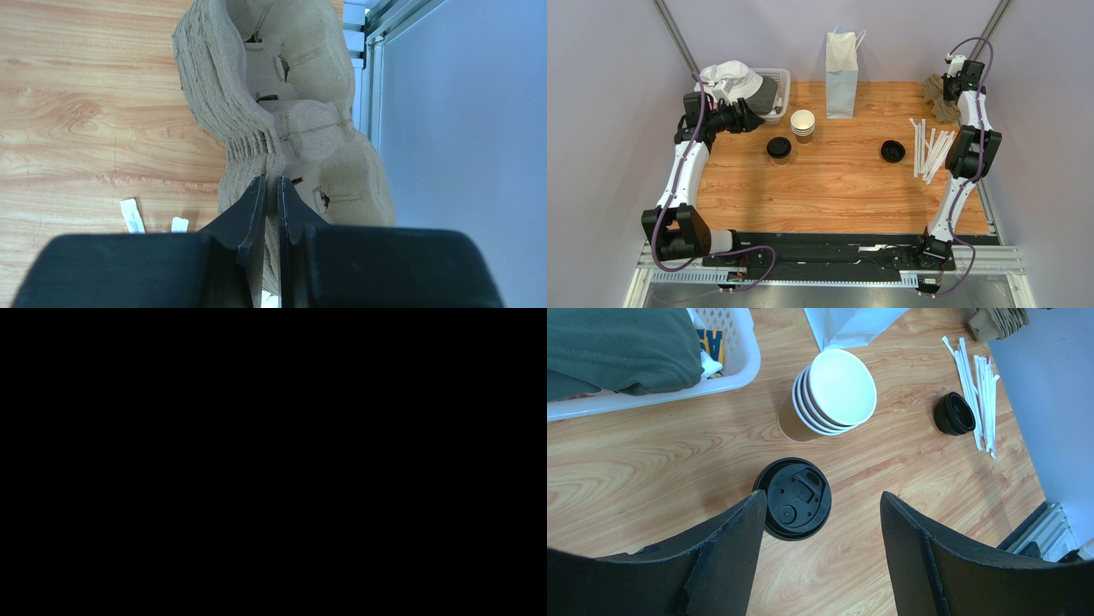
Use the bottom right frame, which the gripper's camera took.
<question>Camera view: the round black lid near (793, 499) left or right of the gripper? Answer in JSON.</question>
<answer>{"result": "left"}</answer>
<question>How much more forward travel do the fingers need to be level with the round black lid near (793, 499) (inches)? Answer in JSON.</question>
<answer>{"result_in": 2.9}</answer>
